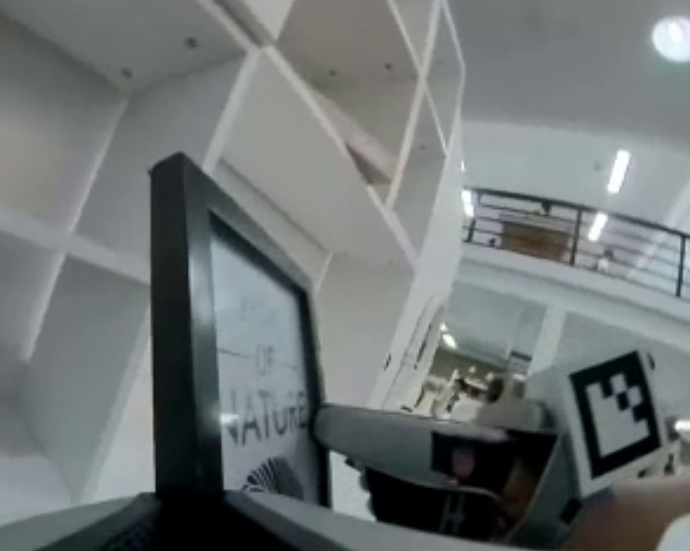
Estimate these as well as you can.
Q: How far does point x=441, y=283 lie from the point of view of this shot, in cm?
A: 258.0 cm
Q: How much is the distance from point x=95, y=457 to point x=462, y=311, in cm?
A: 636.2 cm
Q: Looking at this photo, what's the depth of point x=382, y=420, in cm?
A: 18.1 cm
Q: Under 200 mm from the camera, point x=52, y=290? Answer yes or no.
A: no
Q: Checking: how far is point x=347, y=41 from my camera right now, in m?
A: 0.690 m
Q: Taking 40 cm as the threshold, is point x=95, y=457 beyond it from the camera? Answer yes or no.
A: no
